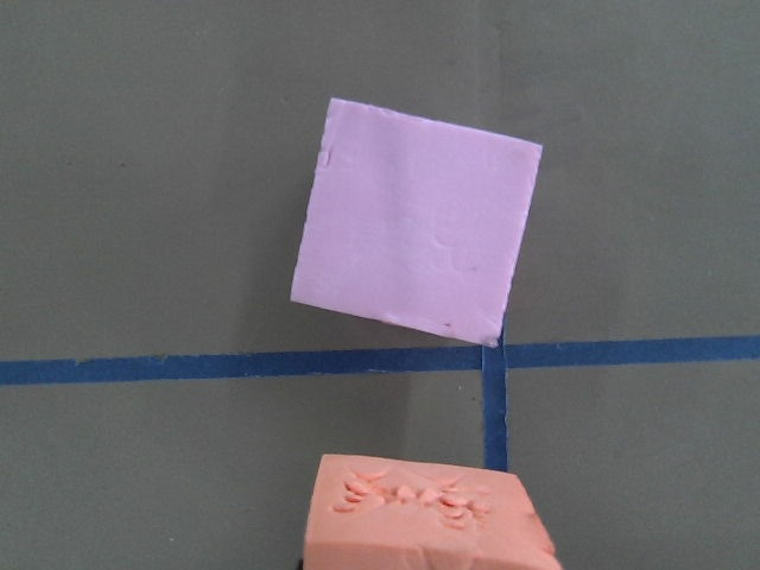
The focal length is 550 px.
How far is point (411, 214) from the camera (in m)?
0.158
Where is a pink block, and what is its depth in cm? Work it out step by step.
Pixel: (420, 201)
Edge pixels: (310, 199), (519, 245)
Size in the image = sqrt((519 - 310)**2 + (245 - 199)**2) = 214 px
True size ~ 6.1 cm
Distance = focal length * true size / size in the image = 550 * 6.1 / 214 = 15.7 cm
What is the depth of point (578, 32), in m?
0.213
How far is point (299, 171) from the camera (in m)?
0.215
